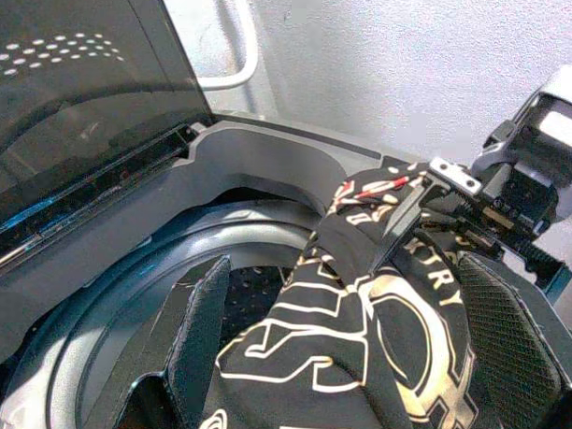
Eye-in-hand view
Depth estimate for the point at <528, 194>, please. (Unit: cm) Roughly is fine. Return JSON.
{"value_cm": 21}

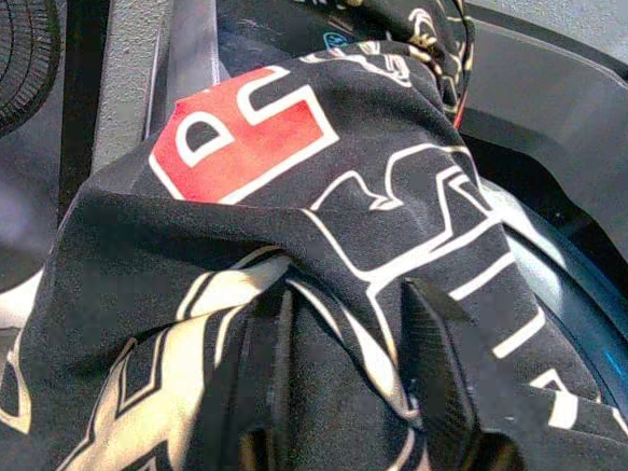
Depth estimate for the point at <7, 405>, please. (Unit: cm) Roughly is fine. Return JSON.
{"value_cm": 15}

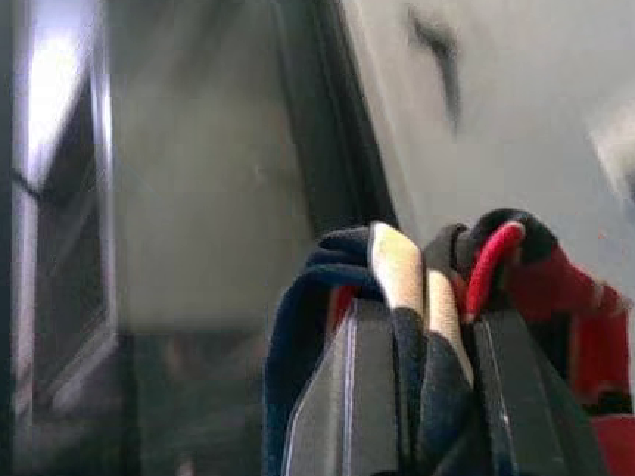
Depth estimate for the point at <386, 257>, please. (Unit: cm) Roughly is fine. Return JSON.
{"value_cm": 10}

